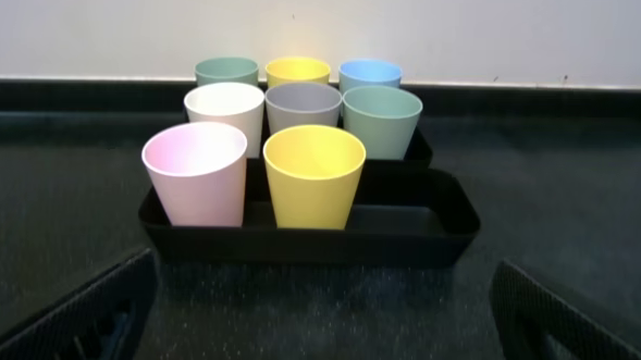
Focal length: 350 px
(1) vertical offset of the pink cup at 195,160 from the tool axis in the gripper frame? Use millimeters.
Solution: 53 mm down
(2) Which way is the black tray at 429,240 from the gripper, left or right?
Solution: right
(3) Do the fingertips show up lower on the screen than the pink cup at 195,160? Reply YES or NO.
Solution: YES
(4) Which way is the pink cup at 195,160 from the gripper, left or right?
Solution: left
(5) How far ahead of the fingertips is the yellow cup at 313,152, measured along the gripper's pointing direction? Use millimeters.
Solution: approximately 195 mm
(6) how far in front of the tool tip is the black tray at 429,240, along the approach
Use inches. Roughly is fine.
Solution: approximately 5 in
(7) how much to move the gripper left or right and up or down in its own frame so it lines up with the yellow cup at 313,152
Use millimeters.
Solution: 5 mm left / 47 mm down
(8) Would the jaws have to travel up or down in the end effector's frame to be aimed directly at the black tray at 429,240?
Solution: down
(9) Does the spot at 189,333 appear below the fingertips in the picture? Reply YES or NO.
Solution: YES
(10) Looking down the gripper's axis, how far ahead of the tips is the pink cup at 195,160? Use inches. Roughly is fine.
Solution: approximately 7 in
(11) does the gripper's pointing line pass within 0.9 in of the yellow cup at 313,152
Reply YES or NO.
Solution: NO
